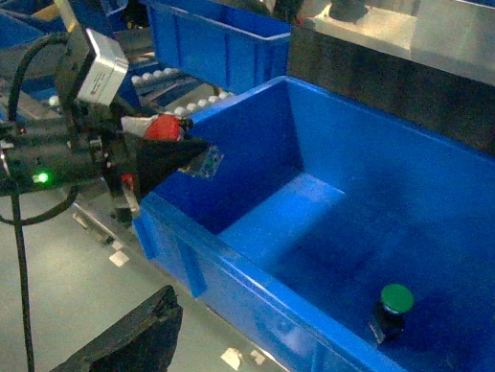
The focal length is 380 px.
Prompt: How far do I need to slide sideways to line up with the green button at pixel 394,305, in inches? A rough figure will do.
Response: Just about 4 in right.

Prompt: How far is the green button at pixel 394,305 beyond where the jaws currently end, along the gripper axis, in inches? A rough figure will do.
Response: Approximately 10 in.

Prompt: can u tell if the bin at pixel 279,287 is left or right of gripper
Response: Hmm, left.

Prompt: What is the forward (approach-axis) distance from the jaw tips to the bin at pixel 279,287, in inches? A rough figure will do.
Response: That'd be 7 in.

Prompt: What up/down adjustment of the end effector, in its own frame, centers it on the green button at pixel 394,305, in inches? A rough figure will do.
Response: Go 9 in down.

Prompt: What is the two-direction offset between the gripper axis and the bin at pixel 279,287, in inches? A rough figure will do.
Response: Move the gripper 1 in left and 6 in down.

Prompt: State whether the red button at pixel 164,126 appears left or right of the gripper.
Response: From what I can see, left.

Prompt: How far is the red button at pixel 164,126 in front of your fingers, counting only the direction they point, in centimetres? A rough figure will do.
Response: Roughly 27 cm ahead of the tips.

